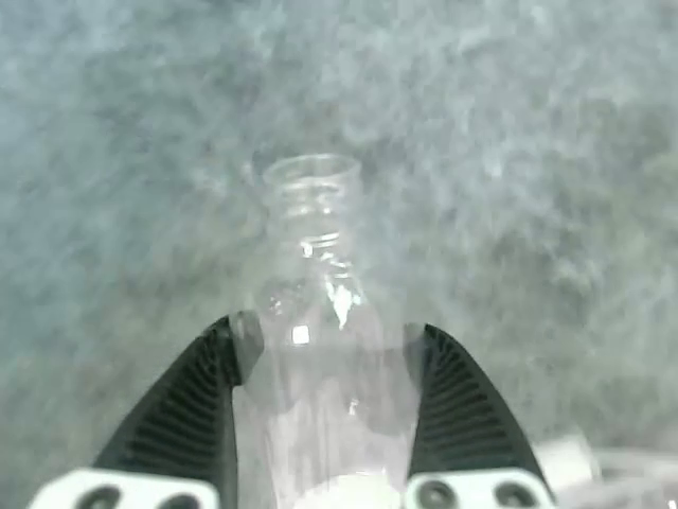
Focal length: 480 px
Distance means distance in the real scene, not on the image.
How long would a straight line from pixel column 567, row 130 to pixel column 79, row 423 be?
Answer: Roughly 0.177 meters
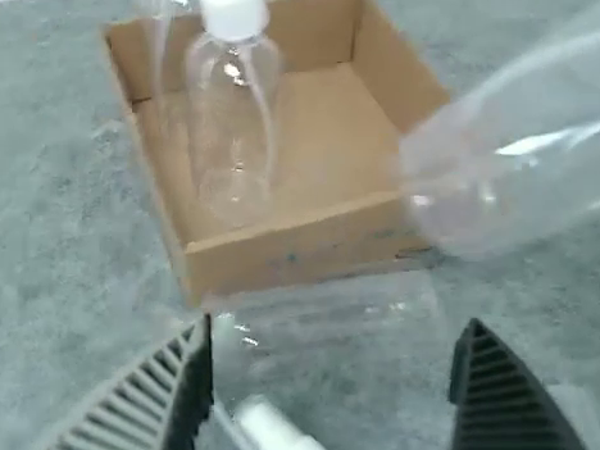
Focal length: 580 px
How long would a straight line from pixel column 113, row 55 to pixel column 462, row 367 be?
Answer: Roughly 0.272 meters
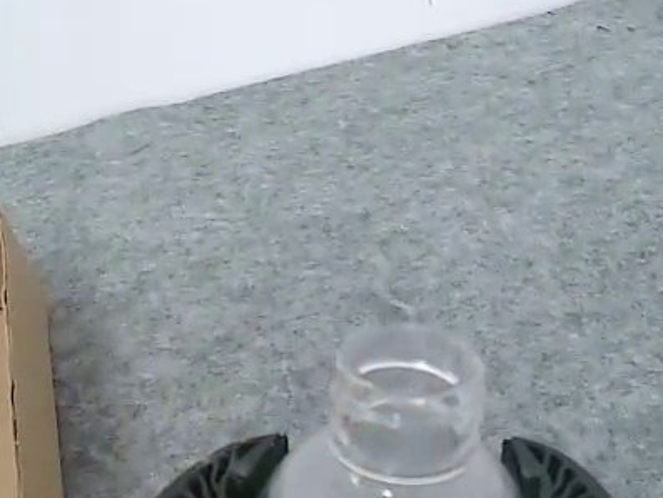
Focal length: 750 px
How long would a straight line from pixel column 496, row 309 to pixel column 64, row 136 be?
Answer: Roughly 0.280 meters
